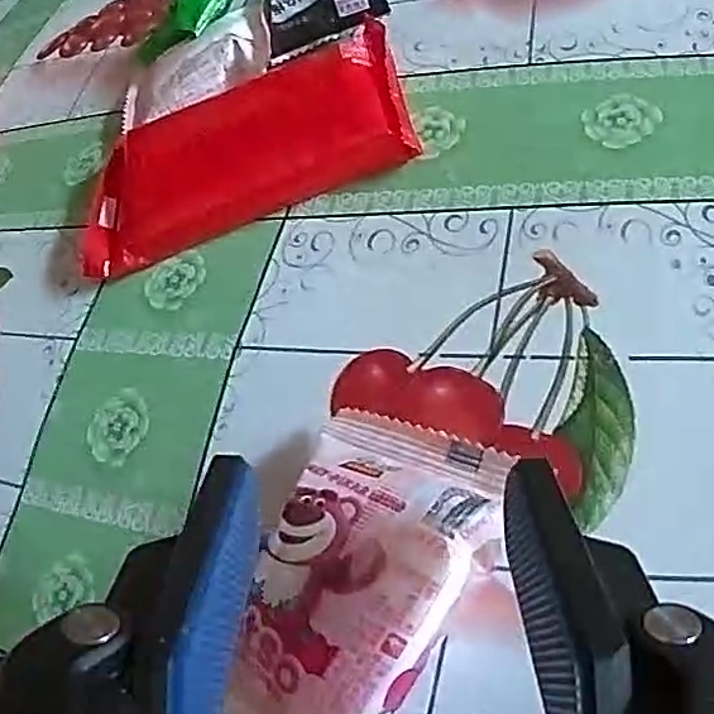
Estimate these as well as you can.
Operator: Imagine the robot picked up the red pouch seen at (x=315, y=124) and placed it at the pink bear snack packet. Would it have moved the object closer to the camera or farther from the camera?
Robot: Closer.
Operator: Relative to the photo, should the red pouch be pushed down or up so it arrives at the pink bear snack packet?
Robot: Down.
